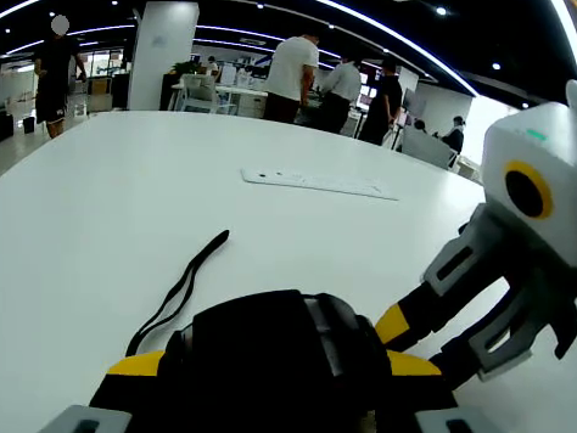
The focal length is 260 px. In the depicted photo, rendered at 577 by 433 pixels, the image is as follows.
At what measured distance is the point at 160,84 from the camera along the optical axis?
167.57 inches

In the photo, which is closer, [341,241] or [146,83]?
[341,241]

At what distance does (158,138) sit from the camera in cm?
47.1

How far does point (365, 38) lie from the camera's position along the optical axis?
4.57 metres

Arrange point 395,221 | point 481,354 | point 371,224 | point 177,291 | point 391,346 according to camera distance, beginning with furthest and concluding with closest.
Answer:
point 395,221, point 371,224, point 177,291, point 391,346, point 481,354

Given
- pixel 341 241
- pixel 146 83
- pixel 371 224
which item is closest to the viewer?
pixel 341 241

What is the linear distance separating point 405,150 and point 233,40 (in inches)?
247.57

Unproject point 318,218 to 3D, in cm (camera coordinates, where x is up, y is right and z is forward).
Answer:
(-0.2, 3.6, 31.0)

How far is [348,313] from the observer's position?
0.276 feet

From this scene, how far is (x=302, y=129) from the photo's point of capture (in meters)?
0.91

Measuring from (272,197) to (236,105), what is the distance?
2.83 metres

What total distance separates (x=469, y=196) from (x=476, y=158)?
18.615ft

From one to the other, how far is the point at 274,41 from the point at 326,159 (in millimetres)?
6720

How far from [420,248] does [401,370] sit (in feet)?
0.89

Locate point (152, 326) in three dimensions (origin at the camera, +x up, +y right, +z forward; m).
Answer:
(-0.064, -0.081, 0.127)

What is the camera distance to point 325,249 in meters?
0.26

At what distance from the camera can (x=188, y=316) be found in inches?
5.84

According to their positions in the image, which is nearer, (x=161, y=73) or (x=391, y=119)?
(x=391, y=119)

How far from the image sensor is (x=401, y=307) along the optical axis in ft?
0.44

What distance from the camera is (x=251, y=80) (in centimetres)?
475.4

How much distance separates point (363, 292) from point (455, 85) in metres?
7.35

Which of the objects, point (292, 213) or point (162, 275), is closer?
point (162, 275)

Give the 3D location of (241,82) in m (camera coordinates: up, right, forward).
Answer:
(2.838, -0.959, 4.802)
